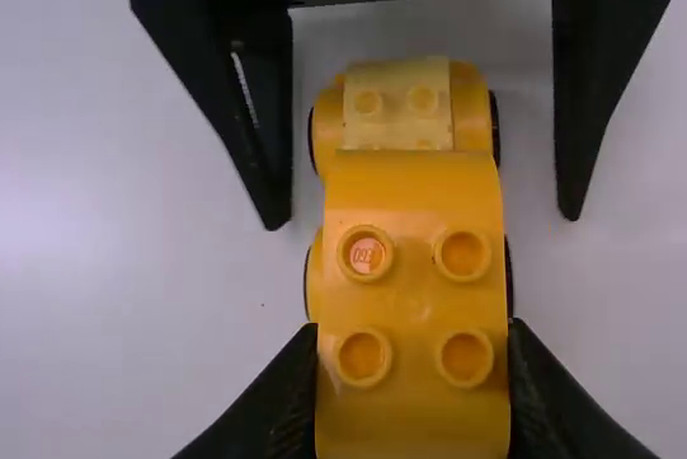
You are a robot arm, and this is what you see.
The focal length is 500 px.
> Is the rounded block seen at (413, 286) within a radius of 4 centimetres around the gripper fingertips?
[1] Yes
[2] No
1
